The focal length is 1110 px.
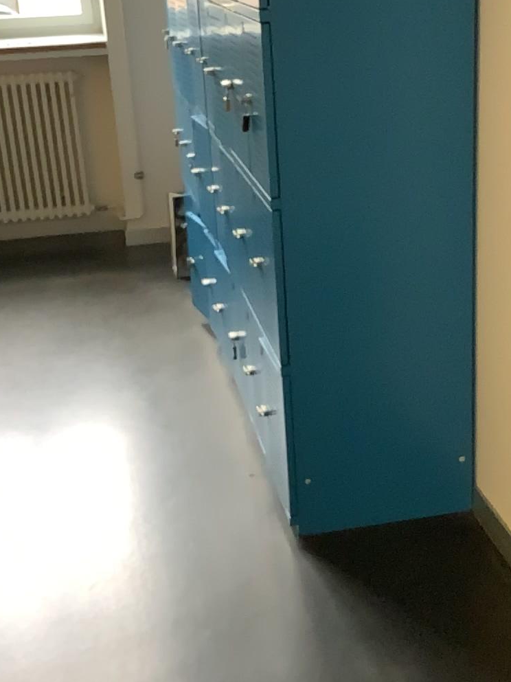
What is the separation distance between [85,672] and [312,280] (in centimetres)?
100

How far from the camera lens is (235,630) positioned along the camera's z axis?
2.52 m

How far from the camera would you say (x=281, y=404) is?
9.02 ft

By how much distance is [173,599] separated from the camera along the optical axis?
265 centimetres

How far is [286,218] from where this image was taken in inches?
100

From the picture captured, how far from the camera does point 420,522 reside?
9.46 ft

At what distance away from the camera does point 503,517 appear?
2.73 metres

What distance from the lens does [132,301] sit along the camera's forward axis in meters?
4.79

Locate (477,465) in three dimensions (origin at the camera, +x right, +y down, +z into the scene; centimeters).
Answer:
(57, 32, 284)

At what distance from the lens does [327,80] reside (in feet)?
8.10

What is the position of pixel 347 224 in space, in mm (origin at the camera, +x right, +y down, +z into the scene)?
(218, -276, 2591)

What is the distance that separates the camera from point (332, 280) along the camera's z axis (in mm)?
2635

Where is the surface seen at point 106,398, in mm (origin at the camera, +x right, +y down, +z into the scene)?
(-504, 196, 3807)
